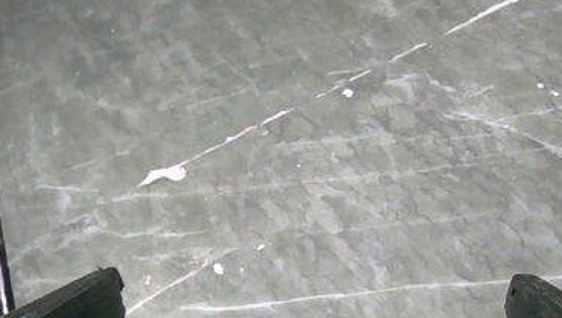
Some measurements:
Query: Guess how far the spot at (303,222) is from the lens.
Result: The camera is 40.2 cm from the spot at (303,222).
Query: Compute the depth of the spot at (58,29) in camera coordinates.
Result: 55.8 cm from the camera.
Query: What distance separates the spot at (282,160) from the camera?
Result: I'd estimate 42.9 cm.
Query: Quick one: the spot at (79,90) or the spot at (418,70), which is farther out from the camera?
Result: The spot at (79,90) lies farther out.
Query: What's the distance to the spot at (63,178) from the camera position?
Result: I'd estimate 47.6 cm.
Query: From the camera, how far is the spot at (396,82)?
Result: 43.4 cm from the camera.
